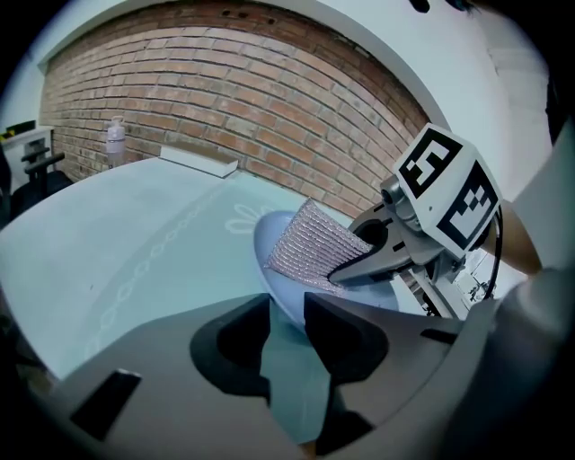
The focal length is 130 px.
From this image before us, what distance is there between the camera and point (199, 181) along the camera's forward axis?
284 millimetres

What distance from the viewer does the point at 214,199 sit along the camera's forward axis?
0.811ft

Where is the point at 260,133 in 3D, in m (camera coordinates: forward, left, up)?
(0.442, 0.102, 0.354)

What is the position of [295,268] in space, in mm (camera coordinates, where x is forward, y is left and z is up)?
(164, -9, -50)

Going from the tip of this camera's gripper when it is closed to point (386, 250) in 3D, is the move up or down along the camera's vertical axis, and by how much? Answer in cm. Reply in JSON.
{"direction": "up", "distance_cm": 3.1}

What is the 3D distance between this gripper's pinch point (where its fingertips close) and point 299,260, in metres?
0.054

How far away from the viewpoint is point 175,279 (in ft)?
0.335

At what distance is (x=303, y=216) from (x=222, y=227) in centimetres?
12.7

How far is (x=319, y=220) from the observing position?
14.4cm

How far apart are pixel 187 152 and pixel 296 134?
38.0 cm

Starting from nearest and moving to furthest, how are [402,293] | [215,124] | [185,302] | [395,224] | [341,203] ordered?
1. [185,302]
2. [395,224]
3. [402,293]
4. [215,124]
5. [341,203]

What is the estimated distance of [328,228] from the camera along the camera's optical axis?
145 millimetres

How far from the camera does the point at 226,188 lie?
316mm

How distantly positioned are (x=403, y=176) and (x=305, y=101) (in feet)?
1.691

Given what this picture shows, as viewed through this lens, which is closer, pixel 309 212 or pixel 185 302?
pixel 185 302

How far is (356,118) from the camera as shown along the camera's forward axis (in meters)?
0.437

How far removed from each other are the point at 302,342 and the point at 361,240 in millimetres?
128

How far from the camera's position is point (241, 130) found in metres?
0.426

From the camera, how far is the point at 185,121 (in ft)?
1.196

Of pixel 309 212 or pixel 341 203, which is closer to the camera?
pixel 309 212

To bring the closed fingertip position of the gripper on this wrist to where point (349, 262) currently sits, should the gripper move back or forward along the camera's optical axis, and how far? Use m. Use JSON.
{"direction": "forward", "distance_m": 0.042}

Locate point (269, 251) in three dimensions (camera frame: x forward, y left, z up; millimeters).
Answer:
(190, 26, -33)

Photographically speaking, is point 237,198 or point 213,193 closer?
point 213,193

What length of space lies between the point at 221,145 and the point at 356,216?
717mm

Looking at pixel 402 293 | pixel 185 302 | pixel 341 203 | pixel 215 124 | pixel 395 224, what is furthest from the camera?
pixel 341 203

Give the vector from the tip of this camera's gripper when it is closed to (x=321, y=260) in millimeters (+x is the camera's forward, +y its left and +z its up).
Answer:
(50, -32, 14)

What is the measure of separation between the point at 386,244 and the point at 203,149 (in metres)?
0.550
